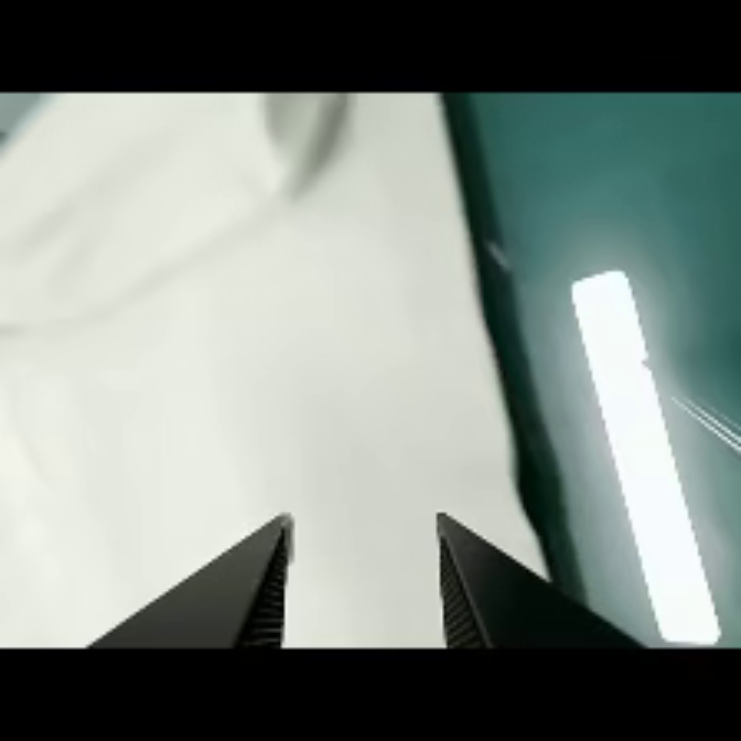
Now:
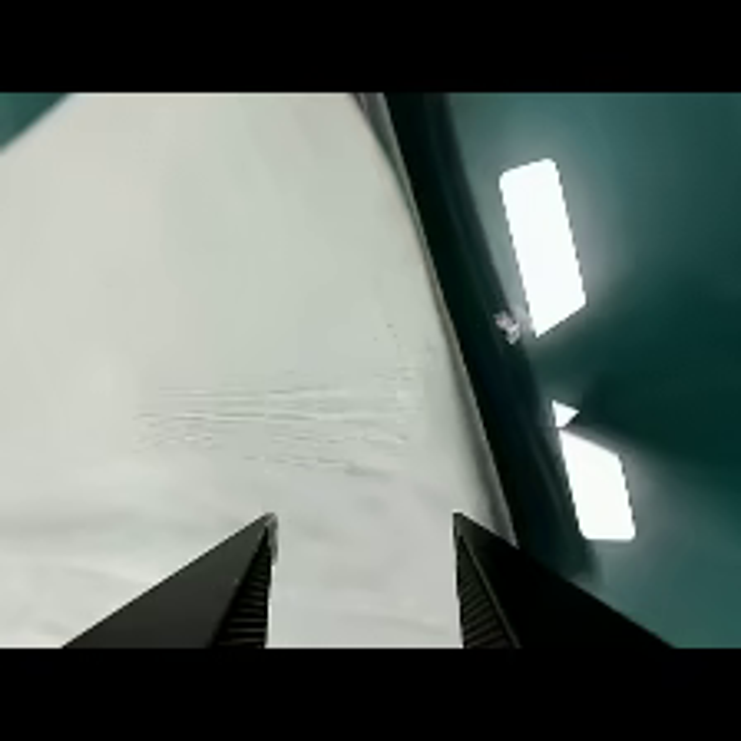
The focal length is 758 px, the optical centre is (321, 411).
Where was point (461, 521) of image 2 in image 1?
on the gripper
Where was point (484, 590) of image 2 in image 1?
on the gripper
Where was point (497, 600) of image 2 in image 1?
on the gripper
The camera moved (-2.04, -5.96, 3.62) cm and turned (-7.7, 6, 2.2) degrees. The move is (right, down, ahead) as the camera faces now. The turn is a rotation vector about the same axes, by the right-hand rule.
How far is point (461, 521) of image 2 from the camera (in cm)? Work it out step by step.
Match in image 1: it moves with the camera, so can't triangulate
Estimated depth ~ 16.6 cm
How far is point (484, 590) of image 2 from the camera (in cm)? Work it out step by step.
Match in image 1: it moves with the camera, so can't triangulate
Estimated depth ~ 14.0 cm
